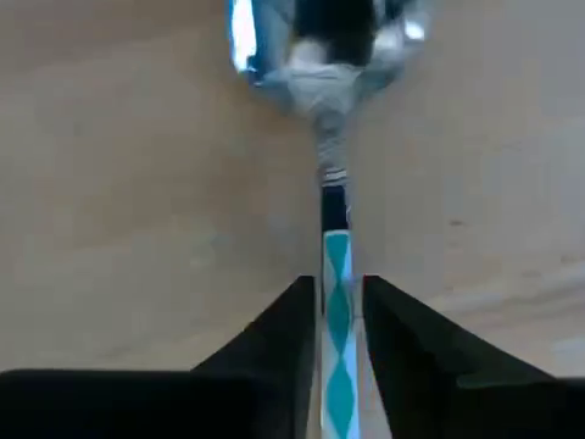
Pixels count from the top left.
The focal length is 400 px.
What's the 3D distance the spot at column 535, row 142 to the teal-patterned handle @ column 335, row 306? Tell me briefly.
Roughly 65 millimetres.

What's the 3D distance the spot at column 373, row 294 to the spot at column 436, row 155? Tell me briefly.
Roughly 39 millimetres.

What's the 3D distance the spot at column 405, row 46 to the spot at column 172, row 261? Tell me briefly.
Roughly 78 millimetres.

